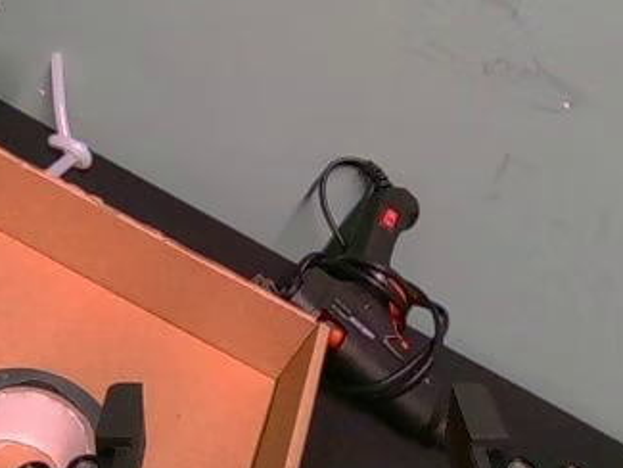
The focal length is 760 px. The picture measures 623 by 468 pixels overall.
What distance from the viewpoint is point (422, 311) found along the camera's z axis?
17.32 inches

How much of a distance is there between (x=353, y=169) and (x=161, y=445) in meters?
0.188

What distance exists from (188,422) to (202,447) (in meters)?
0.013

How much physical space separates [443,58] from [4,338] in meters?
0.245

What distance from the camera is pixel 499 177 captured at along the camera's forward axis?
40.5 cm

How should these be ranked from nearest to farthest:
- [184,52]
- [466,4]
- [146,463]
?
[146,463] → [466,4] → [184,52]

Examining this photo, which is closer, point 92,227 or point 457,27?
point 92,227

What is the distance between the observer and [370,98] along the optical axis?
0.397 meters

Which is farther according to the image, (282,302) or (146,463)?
(282,302)

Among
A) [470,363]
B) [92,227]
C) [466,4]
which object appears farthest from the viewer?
[470,363]

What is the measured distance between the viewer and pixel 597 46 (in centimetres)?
36.7

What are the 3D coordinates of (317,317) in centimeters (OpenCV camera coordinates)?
(0.2, 3.8, 35.2)

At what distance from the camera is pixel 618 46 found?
1.200 feet

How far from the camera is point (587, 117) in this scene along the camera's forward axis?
1.258 ft

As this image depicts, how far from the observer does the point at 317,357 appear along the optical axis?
322 mm

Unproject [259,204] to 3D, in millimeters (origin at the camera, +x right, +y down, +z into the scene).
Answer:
(-30, -18, 437)

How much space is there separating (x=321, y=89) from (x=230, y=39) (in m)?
0.055

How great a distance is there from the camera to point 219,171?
432mm

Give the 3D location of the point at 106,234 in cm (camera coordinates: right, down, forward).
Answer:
(-9.2, 0.0, 33.5)

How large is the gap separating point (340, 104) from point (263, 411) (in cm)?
16.5

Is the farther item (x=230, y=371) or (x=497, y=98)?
(x=497, y=98)

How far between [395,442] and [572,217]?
152 millimetres

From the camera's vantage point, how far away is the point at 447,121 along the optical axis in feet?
1.300
